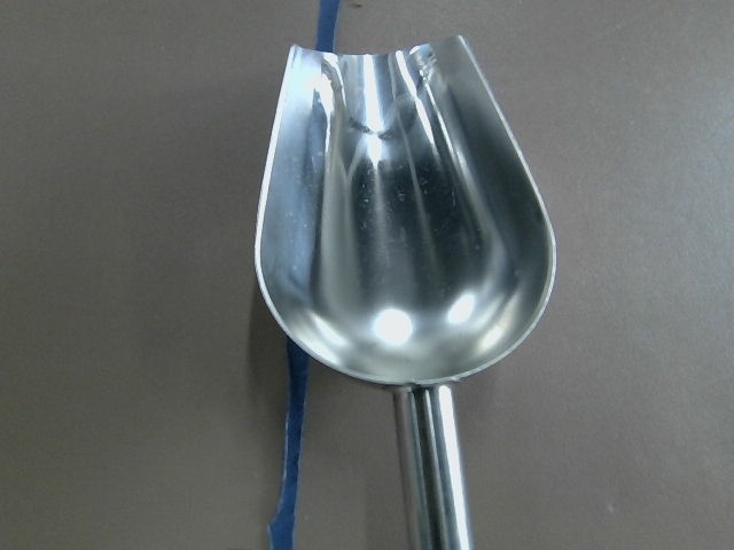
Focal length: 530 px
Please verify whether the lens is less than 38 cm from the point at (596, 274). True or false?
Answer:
true
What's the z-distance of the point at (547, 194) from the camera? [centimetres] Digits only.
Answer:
22.6
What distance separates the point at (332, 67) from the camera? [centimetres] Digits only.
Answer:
22.8
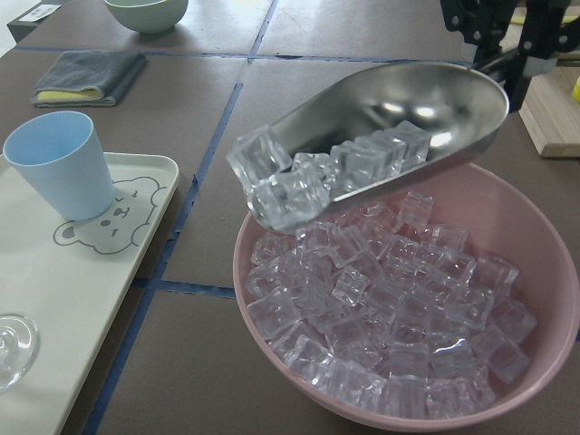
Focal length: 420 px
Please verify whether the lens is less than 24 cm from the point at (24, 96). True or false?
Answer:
false
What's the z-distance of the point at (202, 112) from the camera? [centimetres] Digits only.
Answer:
52.9
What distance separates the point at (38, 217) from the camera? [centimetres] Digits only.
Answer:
42.3
